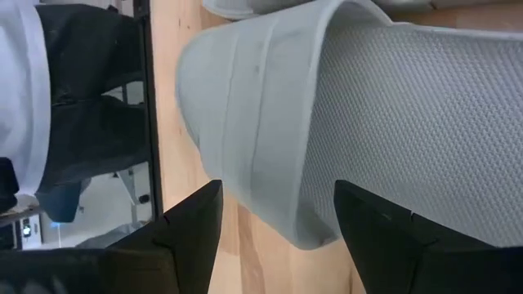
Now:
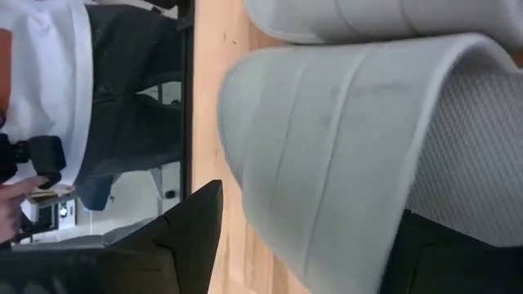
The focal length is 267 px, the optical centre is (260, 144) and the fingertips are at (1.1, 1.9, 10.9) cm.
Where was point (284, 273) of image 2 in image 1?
[248, 227]
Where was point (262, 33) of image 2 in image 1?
[211, 14]
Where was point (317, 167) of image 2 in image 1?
[253, 105]
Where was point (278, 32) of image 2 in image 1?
[223, 10]
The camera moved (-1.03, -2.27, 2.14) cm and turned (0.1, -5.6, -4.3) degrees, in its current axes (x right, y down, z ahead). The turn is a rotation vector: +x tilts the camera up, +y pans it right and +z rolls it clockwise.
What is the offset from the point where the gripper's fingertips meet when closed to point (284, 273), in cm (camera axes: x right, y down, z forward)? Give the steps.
In image 1: (248, 227)
Lens distortion: small
With the camera's turn undone = (248, 227) rotated by (-0.1, 5.6, 4.3) degrees = (268, 227)
Shift in y = 227 − 273 = -46 px
Pixels from centre = 227 − 144 = 83 px
Depth = (focal length × move down − pixels from centre × move ahead) / shift = (267 × (-2.27) − 83 × 2.14) / (-46) = (-606.09 − 177.62) / (-46) = -783.71 / (-46) = 17.0 cm
Right of the camera = (x − centre x) × depth / focal length = (284 − 260) × 17.0 / 267 = 1.5 cm
Down from the camera = (y − centre y) × depth / focal length = (273 − 144) × 17.0 / 267 = 8.2 cm
Offset = (right, down, depth) − fingertips = (1.5, 8.2, 17.0) − (1.1, 1.9, 10.9) = (0.4, 6.3, 6.1) cm
Between the fingers? no
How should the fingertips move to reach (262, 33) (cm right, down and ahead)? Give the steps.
In image 1: (211, 14)
Lens distortion: small
With the camera's turn undone = (211, 14) rotated by (-0.1, 5.6, 4.3) degrees = (247, 14)
Shift in y = 14 − 33 = -19 px
Pixels from centre = 14 − 144 = -130 px
Depth = (focal length × move down − pixels from centre × move ahead) / shift = (267 × (-2.27) − (-130) × 2.14) / (-19) = (-606.09 − (-278.2)) / (-19) = -327.89 / (-19) = 17.3 cm
Right of the camera = (x − centre x) × depth / focal length = (262 − 260) × 17.3 / 267 = 0.1 cm
Down from the camera = (y − centre y) × depth / focal length = (33 − 144) × 17.3 / 267 = -7.2 cm
Offset = (right, down, depth) − fingertips = (0.1, -7.2, 17.3) − (1.1, 1.9, 10.9) = (-1.0, -9.1, 6.4) cm
Between the fingers? no
